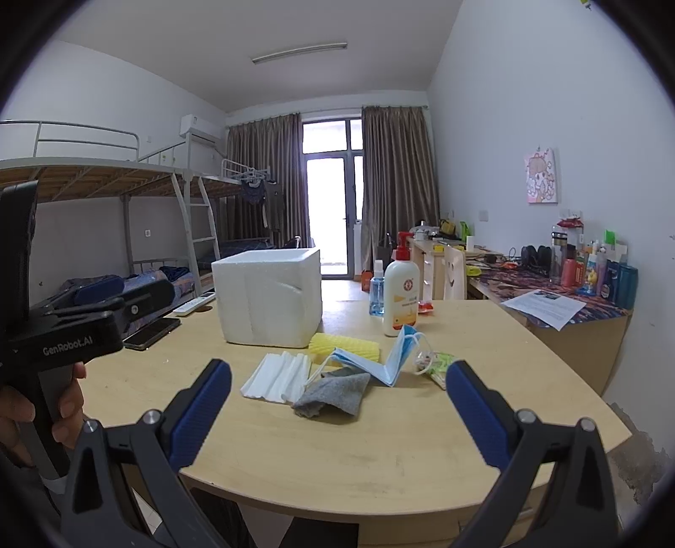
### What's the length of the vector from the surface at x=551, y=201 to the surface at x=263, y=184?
296.7 centimetres

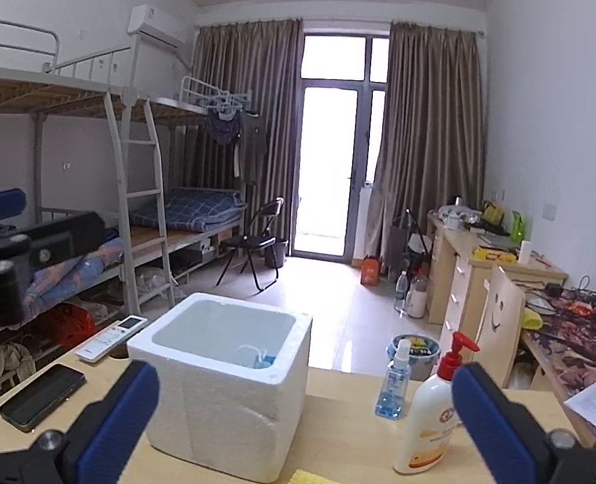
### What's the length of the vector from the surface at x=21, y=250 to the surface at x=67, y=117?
305.2 centimetres

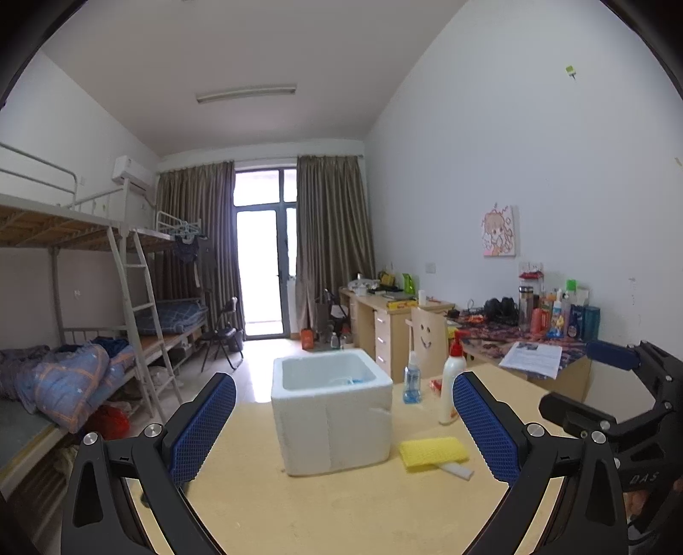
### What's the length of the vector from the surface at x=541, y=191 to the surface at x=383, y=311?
138.8 centimetres

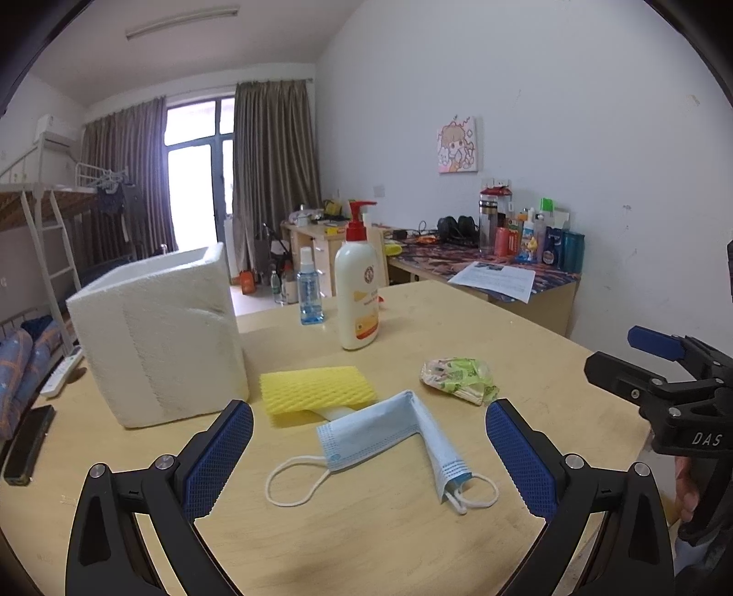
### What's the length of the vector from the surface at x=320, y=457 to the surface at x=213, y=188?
380.5 centimetres

